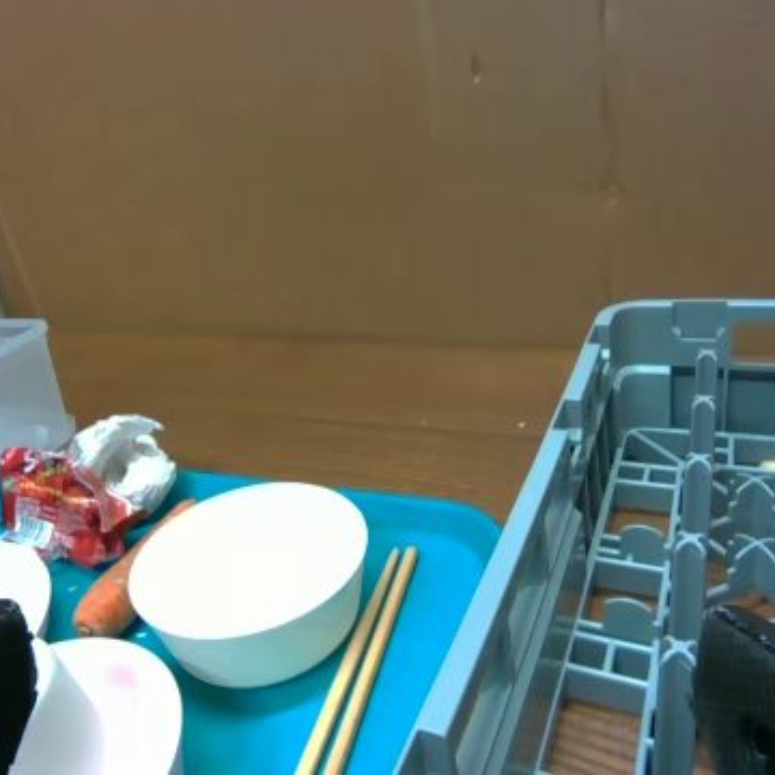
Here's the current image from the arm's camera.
If the robot turns its camera a little to the right, does the red shiny snack wrapper move toward the middle of the view?
A) no B) yes

A

If an object sitting exactly at the photo's centre swapped places with the red shiny snack wrapper, which way would that object move, left or right?
A) right B) left

B

